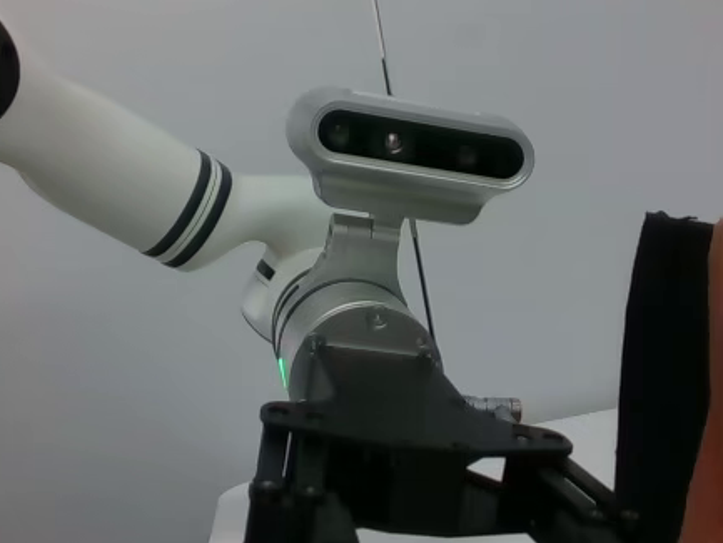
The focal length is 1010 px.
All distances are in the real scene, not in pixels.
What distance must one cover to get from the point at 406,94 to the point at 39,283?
0.33 metres

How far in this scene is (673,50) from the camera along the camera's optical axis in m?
0.82

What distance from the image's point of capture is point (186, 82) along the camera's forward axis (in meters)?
0.80

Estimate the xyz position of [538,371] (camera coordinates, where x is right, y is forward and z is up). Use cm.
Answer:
(14.8, 84.1, -8.4)

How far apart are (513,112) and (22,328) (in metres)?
0.43

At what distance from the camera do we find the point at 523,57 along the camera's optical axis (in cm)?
81.1

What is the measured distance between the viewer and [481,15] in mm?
806

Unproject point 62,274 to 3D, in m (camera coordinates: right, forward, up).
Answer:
(-0.237, 0.812, -0.003)

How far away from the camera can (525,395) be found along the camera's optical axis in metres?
0.84

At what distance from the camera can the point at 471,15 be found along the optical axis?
80.6cm

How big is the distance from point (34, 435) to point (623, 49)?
56.7 cm

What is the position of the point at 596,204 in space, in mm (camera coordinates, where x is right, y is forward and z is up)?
(194, 828, 55)

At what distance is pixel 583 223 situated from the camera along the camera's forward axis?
0.83 m

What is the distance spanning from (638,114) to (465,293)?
20.3 centimetres

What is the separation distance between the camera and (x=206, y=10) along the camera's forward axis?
0.79 m

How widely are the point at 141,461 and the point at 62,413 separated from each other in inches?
2.90

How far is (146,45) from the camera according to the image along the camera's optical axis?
793 mm

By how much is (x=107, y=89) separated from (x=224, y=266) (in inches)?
6.50
